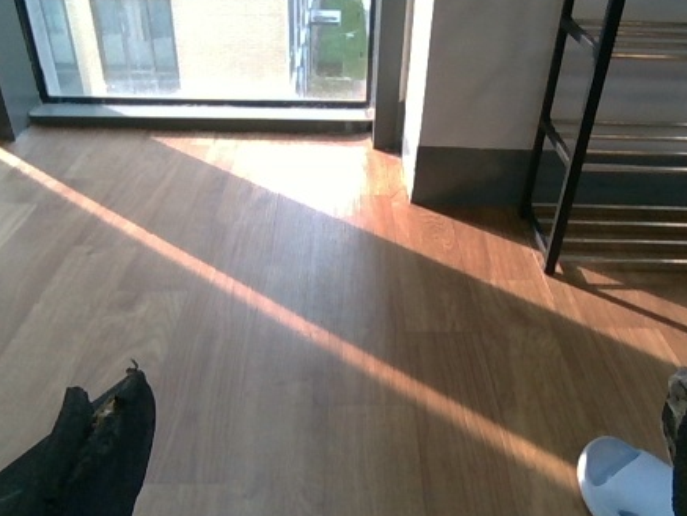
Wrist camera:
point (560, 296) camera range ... 933 millimeters.
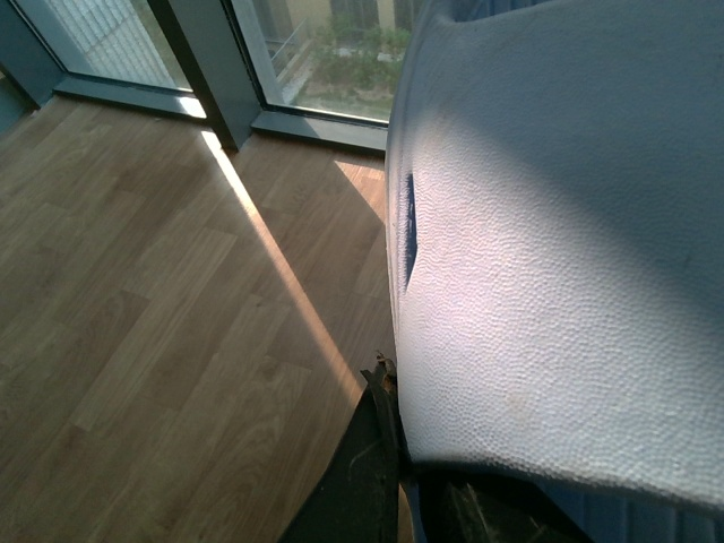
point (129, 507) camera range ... 710 millimeters.
